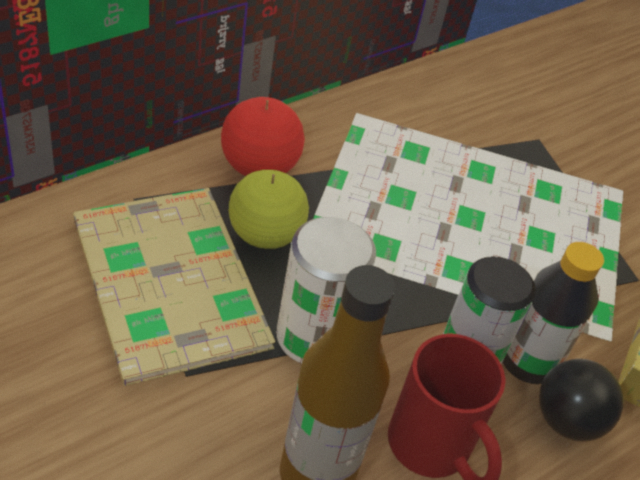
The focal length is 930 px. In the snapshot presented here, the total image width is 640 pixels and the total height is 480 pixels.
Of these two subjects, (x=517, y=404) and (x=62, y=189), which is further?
(x=62, y=189)

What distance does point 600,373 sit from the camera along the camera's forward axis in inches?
29.02

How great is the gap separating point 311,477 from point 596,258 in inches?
10.84

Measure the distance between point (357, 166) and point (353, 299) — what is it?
1.400ft

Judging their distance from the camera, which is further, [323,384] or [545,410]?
[545,410]

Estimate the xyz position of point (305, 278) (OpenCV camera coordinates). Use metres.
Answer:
(-0.011, 0.029, 0.703)

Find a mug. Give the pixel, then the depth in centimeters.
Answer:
(438, 426), 67.6 centimeters

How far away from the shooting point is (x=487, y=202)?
94.5 centimetres

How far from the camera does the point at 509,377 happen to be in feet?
2.640

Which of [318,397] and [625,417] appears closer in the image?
[318,397]

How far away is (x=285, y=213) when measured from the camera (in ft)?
2.685

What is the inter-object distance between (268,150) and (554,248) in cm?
29.8

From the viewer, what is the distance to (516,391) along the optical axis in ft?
2.611

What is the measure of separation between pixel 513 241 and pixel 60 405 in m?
0.455

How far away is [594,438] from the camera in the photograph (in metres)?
0.741

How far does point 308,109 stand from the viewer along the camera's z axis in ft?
3.306

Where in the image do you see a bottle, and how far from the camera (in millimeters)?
(341, 385), 589 millimeters

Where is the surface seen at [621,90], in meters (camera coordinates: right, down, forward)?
(0.362, -0.179, 1.111)

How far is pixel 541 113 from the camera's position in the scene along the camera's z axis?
3.476 ft
